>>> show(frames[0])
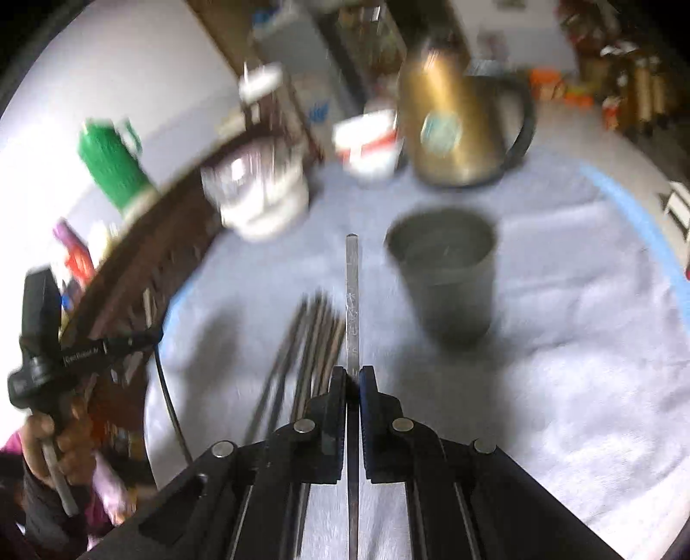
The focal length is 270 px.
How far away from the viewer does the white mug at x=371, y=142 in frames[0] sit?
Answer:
362 mm
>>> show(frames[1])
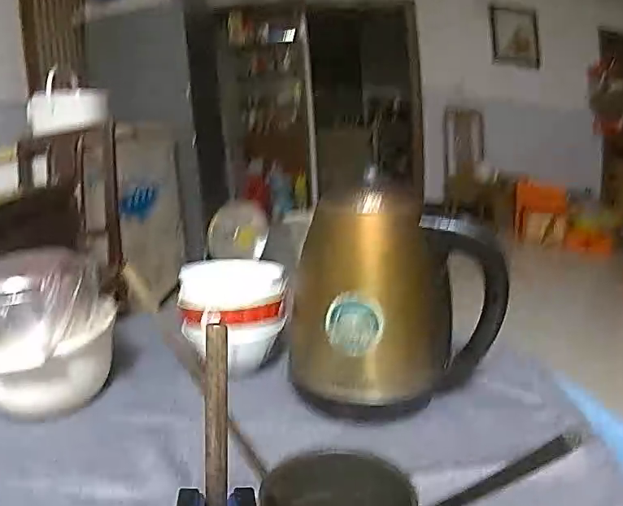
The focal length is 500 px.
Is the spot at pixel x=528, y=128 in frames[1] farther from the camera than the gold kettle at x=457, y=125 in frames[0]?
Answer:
Yes
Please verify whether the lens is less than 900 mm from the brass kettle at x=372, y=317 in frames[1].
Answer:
Yes
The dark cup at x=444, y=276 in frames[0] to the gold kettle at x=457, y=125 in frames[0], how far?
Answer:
249 mm
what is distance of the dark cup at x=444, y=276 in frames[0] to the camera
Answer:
149 mm
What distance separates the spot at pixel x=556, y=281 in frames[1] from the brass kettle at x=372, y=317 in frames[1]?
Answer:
2876 mm
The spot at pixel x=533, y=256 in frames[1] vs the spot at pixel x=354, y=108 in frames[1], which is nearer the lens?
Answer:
The spot at pixel x=533, y=256 in frames[1]
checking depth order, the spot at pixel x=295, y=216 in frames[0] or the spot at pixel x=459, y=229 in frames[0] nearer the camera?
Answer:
The spot at pixel x=459, y=229 in frames[0]
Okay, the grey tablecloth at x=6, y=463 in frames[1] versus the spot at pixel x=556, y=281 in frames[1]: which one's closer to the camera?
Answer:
The grey tablecloth at x=6, y=463 in frames[1]
